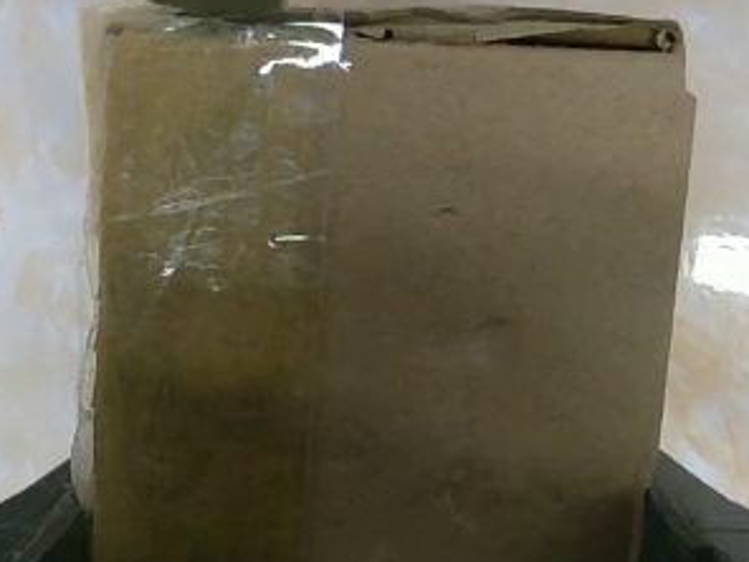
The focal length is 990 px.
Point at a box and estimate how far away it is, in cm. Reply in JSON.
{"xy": [385, 246], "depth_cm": 10.0}
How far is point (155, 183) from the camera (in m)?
0.099
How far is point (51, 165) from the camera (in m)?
0.220
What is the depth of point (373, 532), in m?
0.105
